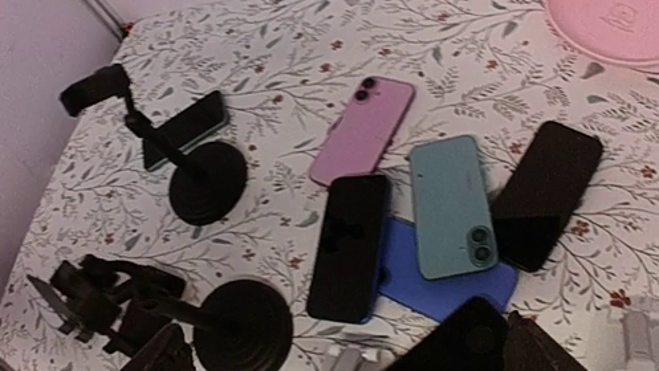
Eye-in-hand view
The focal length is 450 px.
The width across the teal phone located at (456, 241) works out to 6.9 cm.
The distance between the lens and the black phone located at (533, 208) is 38.3 cm.
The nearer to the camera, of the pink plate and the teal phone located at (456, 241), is the teal phone.
